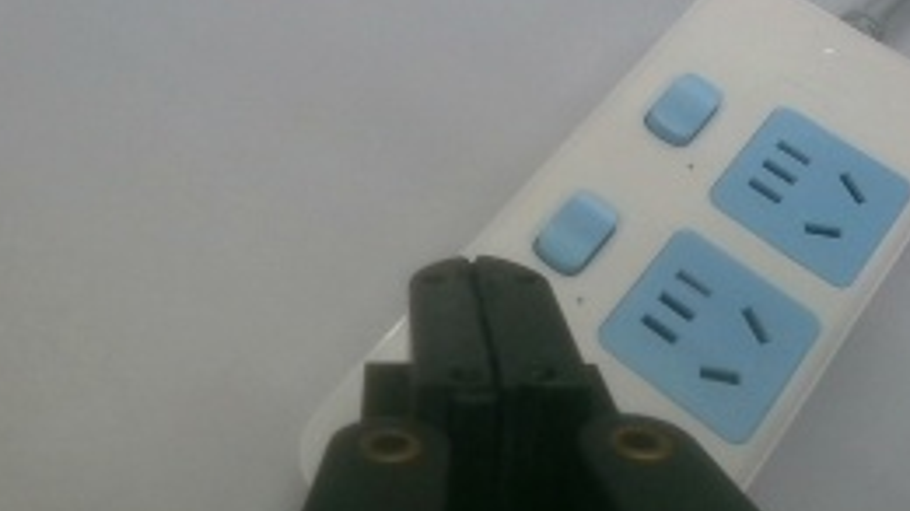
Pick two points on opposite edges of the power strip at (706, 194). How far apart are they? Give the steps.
Physical size ≈ 6.9 cm
Opposite edges: (589, 117), (867, 299)
Size in pixels = sqrt((867 - 589)^2 + (299 - 117)^2) = 332 px
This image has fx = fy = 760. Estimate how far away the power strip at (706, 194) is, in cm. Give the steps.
Depth = focal length * physical size / size in pixels = 760 * 6.9 / 332 = 15.8 cm
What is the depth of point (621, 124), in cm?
17.3
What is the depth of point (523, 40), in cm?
21.9
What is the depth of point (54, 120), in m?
0.206
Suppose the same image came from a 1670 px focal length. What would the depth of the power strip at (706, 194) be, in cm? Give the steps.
Depth = focal length * physical size / size in pixels = 1670 * 6.9 / 332 = 34.7 cm
